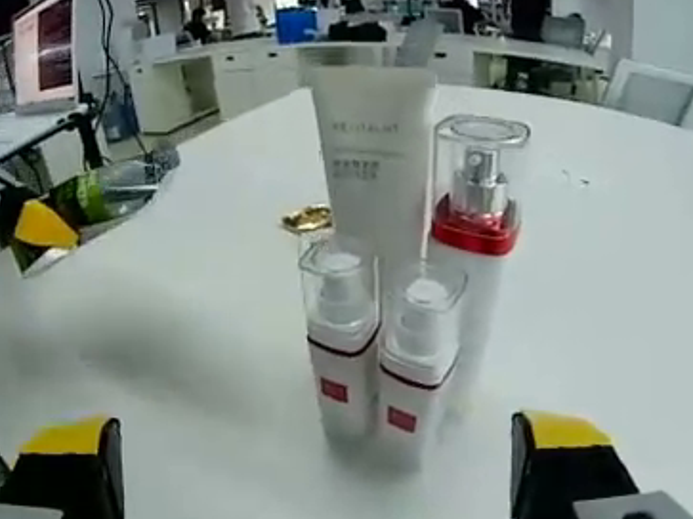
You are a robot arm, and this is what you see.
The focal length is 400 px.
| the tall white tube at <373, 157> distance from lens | 0.178 m |
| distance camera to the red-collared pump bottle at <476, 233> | 0.162 m |
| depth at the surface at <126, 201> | 0.237 m |
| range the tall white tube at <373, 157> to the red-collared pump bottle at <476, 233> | 0.057 m |
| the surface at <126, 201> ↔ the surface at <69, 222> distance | 0.049 m |
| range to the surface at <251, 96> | 2.732 m |
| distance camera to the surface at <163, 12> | 4.608 m |
